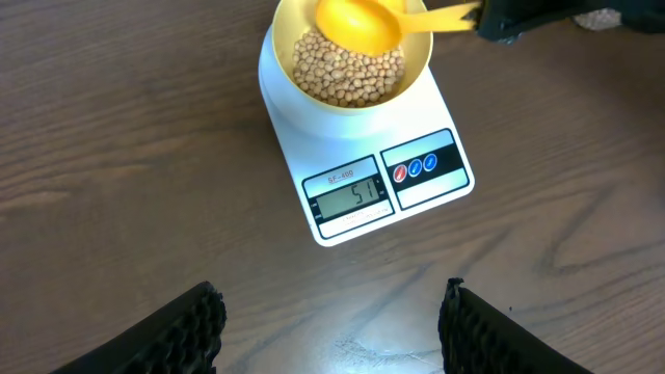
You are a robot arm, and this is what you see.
For a straight-on approach to the pale-yellow bowl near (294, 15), shift the end effector 3.2cm to the left and 7.8cm up.
The sideways and vertical offset from the gripper's axis to the yellow scoop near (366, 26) is 2.3cm to the right and 7.0cm up.
I need to move sideways to line up with the white scale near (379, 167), and the move is 3.9cm to the right.
Along the gripper's pointing direction, the pale-yellow bowl lies ahead of the fingertips by 22.2cm.
Looking down the gripper's axis, the fingertips are behind the white scale by 20.2cm.
The forward offset of the yellow scoop from the gripper's fingertips along the tool axis is 20.7cm.
